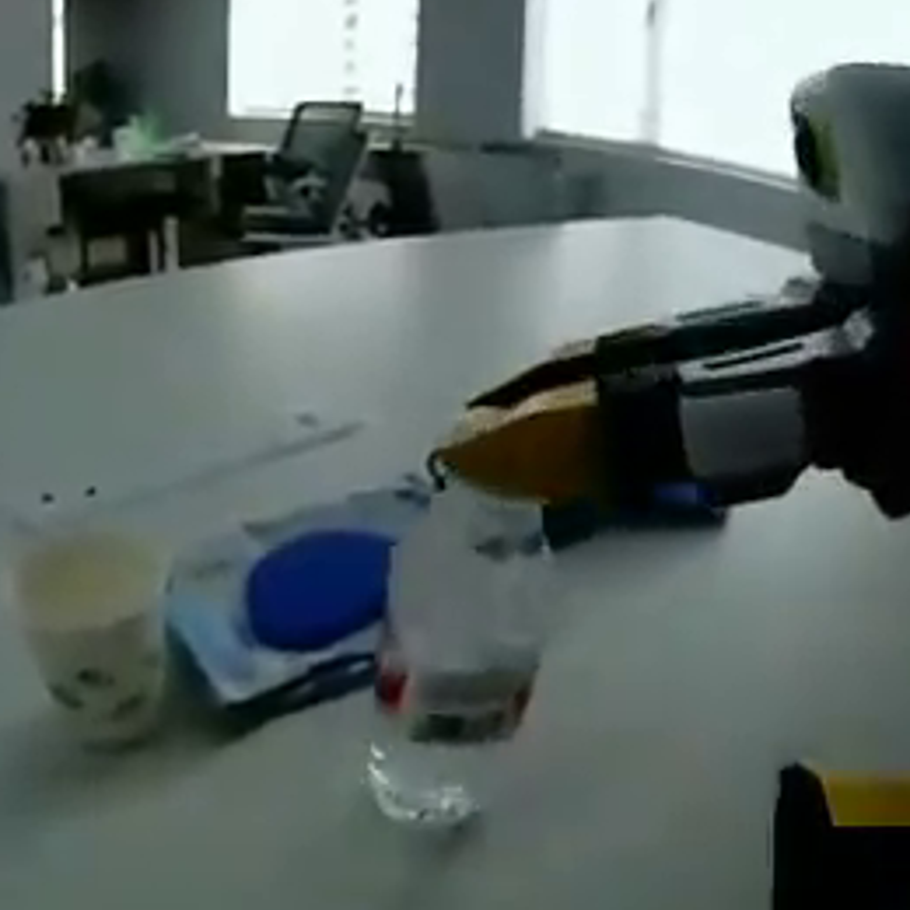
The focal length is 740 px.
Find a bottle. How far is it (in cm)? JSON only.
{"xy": [474, 572], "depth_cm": 22.0}
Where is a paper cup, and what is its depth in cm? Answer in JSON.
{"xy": [85, 589], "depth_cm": 30.4}
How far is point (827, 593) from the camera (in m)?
0.413
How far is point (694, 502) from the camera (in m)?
0.511
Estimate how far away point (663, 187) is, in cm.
247.3
